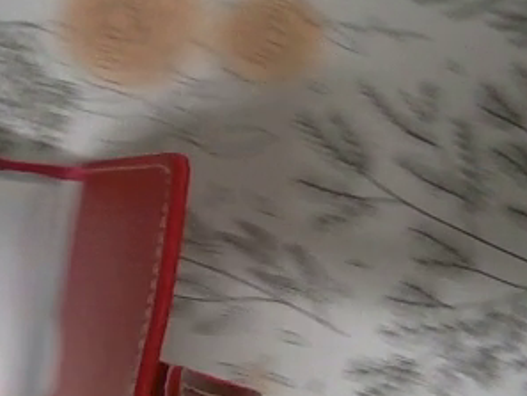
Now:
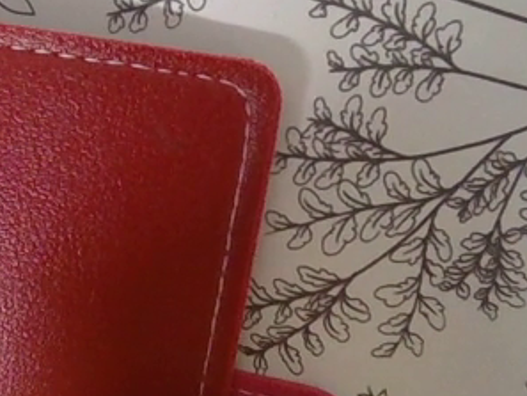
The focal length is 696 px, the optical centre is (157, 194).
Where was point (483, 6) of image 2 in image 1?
[487, 242]
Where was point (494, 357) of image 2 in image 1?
out of view
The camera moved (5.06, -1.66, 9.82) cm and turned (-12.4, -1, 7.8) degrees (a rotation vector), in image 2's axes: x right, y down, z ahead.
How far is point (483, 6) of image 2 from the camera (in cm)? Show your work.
In image 1: (487, 242)
Lens distortion: small
Corrected for the turn = (487, 242) rotated by (12.4, 1, -7.8) degrees = (500, 43)
Shift in y = 43 − 6 = 37 px
Pixels from centre = 43 − 194 = -151 px
Depth = (focal length × move down − pixels from centre × move ahead) / shift = (696 × (-1.66) − (-151) × 9.82) / 37 = (-1155.36 − (-1482.82)) / 37 = 327.46 / 37 = 8.9 cm
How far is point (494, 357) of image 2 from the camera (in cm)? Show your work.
In image 1: out of view, so can't triangulate
Depth ≈ 8.9 cm
